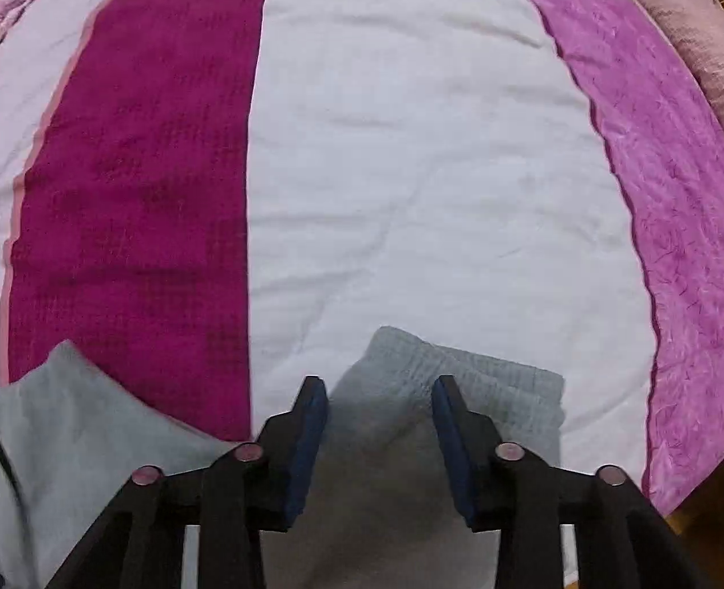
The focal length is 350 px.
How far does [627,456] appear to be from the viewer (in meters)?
0.218

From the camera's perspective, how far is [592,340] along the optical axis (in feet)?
0.750

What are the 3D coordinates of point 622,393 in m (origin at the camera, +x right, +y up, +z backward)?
(0.215, -0.083, -0.226)

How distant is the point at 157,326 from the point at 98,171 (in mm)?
129

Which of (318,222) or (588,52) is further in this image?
(588,52)

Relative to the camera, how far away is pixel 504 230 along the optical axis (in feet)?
0.762

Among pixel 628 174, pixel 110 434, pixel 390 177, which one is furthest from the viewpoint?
pixel 628 174

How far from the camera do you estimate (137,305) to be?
183 mm

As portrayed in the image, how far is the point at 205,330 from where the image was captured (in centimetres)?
18.9

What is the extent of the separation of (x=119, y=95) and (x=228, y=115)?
11.1 cm

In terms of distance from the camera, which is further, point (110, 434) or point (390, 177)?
point (390, 177)

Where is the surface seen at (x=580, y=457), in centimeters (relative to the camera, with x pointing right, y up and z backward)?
(16.6, -12.6, -21.2)

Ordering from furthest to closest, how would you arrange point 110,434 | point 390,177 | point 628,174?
point 628,174 → point 390,177 → point 110,434

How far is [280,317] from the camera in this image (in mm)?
197

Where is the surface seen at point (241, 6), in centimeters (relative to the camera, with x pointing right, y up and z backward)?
(-11.9, 27.3, -23.8)

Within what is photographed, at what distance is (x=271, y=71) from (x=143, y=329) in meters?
0.207

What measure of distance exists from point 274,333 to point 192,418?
0.070 metres

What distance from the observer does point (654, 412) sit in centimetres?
23.0

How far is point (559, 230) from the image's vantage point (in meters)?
0.241

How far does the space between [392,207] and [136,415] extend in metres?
0.203

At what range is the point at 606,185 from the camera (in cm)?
26.1

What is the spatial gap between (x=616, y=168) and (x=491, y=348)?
0.787 ft

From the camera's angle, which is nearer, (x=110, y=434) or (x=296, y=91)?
(x=110, y=434)
